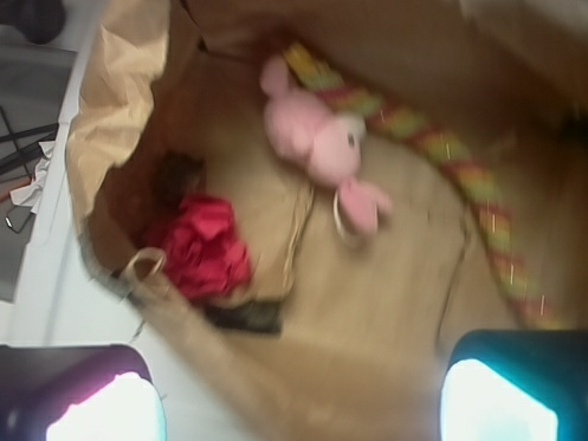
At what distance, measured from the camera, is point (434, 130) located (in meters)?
0.258

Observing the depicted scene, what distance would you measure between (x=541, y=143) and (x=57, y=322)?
0.370 meters

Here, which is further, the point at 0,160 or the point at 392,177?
the point at 0,160

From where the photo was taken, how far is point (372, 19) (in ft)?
0.741

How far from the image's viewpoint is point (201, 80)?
0.273 meters

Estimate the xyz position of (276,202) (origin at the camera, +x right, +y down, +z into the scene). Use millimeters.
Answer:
(-12, -12, 268)

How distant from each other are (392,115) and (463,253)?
0.104 meters

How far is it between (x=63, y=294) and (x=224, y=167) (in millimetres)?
159

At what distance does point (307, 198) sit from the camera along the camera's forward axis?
26.7 cm

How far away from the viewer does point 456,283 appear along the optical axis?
0.850 ft

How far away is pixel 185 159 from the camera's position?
0.877 feet

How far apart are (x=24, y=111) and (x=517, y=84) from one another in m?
0.480

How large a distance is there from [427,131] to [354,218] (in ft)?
0.277

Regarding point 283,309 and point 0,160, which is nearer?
point 283,309

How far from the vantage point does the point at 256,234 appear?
10.47 inches

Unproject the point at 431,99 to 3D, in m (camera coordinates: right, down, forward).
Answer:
(0.092, -0.081, 0.262)

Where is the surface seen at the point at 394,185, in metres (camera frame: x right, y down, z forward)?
(0.069, -0.024, 0.269)

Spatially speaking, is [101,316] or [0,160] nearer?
[101,316]

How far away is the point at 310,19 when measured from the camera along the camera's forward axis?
0.231 m

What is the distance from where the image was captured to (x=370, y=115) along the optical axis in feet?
0.825
